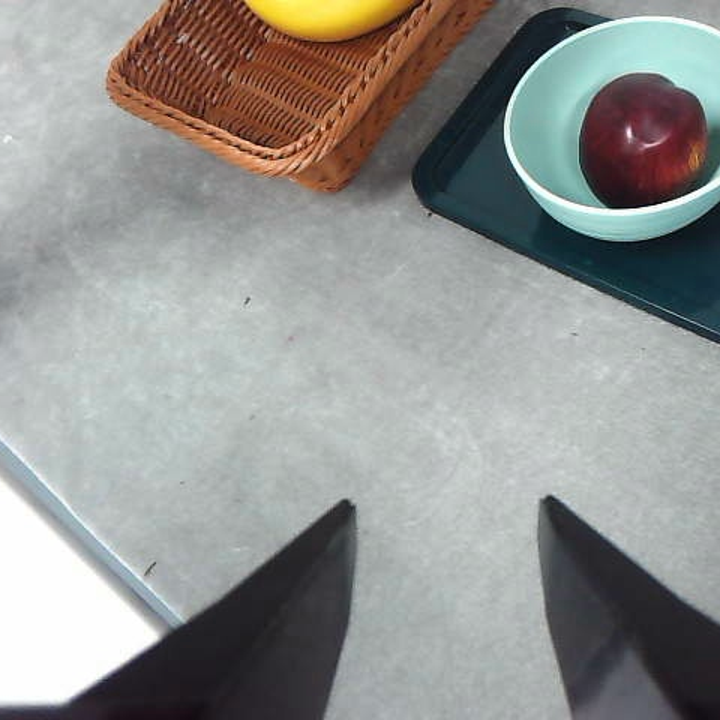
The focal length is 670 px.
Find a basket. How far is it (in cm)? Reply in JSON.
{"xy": [252, 89], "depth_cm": 47.3}
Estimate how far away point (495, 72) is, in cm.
43.0
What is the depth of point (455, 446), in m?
0.335
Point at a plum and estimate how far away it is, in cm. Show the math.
Location: (644, 137)
Endpoints: (579, 140), (708, 140)
Size in the image = 708 - 579 = 129 px
Actual size: about 6.0 cm
Depth = focal length * actual size / size in the image = 670 * 6.0 / 129 = 31.2 cm
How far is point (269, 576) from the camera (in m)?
0.093
